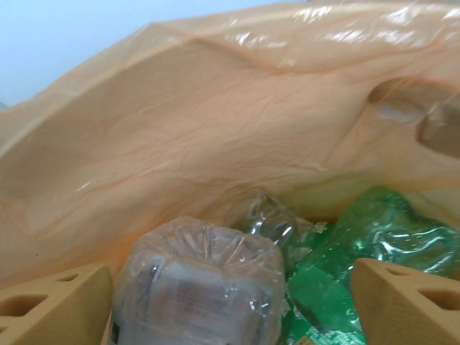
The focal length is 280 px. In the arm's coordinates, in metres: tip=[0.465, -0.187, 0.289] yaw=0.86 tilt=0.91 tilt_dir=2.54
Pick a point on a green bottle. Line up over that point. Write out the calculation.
Green bottle: pixel (374, 230)
Spot straight below the gripper: (229, 272)
Gap right in the picture ≈ 0.070 m
Gap up in the picture ≈ 0.026 m
Picture right, in the arm's axes = (cos(yaw), sin(yaw)) = (cos(0.86), sin(0.86)) = (0.652, 0.758)
Picture up, in the arm's axes = (-sin(yaw), cos(yaw)) = (-0.758, 0.652)
Move = gap right × picture right + gap up × picture up = 0.070 × (0.652, 0.758) + 0.026 × (-0.758, 0.652) = (0.026, 0.070) m
Target = tip + move = (0.465, -0.187) + (0.026, 0.070) = (0.491, -0.117) m
Distance to move = √(0.026² + 0.070²) = 0.075 m
Lined up to begin with (within 0.02 m)? 0.075 ≥ 0.02, so no
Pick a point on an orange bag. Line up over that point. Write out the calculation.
Orange bag: pixel (216, 122)
Spot straight below the gripper: (229, 272)
Gap right in the picture ≈ -0.007 m
Gap up in the picture ≈ 0.068 m
Picture right, in the arm's axes = (cos(yaw), sin(yaw)) = (cos(0.86), sin(0.86)) = (0.652, 0.758)
Picture up, in the arm's axes = (-sin(yaw), cos(yaw)) = (-0.758, 0.652)
Move = gap right × picture right + gap up × picture up = -0.007 × (0.652, 0.758) + 0.068 × (-0.758, 0.652) = (-0.056, 0.039) m
Target = tip + move = (0.465, -0.187) + (-0.056, 0.039) = (0.409, -0.148) m
Distance to move = √((-0.056)² + 0.039²) = 0.068 m
Lined up to begin with (within 0.02 m)? 0.068 ≥ 0.02, so no
